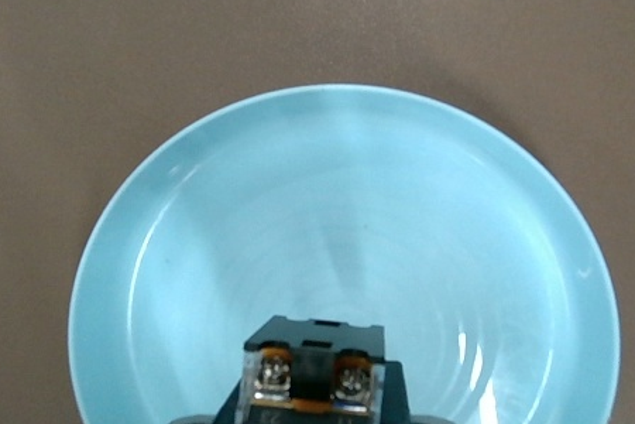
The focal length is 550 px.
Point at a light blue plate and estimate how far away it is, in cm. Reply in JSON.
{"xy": [359, 205], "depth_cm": 19.1}
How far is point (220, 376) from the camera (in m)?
0.20
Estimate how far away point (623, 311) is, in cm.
20.3
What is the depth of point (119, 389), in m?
0.20
